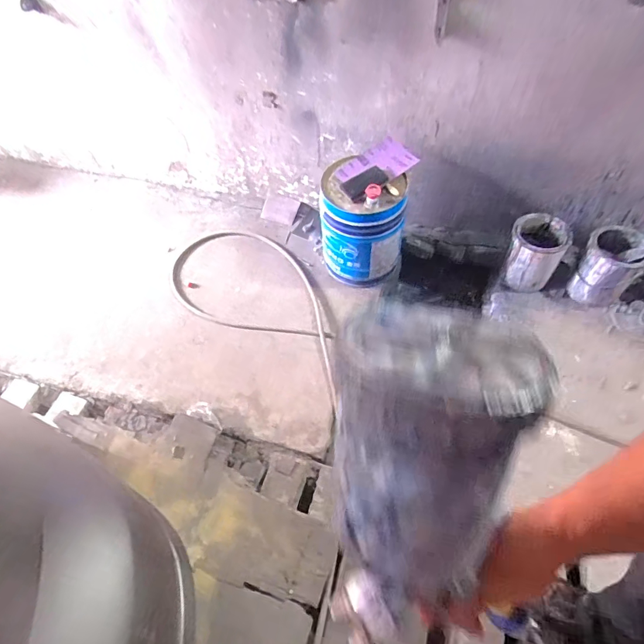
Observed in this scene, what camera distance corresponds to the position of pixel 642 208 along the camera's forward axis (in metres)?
1.310

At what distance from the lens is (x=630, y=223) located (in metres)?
1.355

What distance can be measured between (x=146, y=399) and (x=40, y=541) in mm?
945

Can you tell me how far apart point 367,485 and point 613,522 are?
0.264 metres

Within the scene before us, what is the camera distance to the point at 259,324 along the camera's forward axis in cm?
142.8

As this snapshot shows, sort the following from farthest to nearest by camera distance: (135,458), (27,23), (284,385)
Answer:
(27,23) > (284,385) > (135,458)

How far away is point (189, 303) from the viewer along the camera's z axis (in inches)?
59.24

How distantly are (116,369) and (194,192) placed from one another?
34.56 inches

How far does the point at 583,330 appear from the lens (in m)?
1.321

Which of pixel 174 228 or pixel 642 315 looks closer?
pixel 642 315

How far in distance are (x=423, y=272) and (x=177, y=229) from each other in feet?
3.431

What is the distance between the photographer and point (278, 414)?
124.9 cm

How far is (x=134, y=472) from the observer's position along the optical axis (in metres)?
1.119

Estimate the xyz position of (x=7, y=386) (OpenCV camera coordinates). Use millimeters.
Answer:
(-1060, 216, 1406)

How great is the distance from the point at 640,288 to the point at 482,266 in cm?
50.5

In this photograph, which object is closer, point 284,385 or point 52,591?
point 52,591

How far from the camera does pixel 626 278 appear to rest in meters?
1.256

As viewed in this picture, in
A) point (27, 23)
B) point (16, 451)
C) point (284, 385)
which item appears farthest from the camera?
point (27, 23)

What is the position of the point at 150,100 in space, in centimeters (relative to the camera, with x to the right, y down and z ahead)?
(-64.3, -82.9, 156.6)

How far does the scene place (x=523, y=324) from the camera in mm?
1403

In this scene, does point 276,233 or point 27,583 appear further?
point 276,233

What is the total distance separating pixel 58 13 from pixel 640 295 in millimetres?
2089

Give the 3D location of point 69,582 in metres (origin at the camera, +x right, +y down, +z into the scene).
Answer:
(-0.257, 0.265, 0.425)
